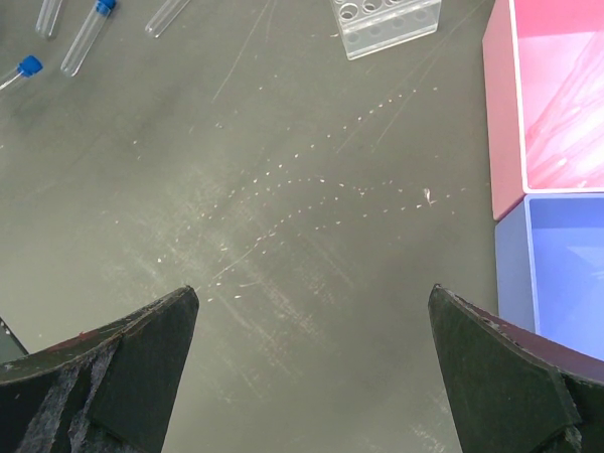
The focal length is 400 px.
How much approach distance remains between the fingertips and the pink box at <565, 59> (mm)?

213 millimeters

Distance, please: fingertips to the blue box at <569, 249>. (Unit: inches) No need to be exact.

8 inches

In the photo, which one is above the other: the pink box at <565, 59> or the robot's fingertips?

the pink box at <565, 59>

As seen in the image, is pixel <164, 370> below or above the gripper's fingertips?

below

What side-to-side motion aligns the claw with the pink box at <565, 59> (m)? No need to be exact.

right: 0.19 meters

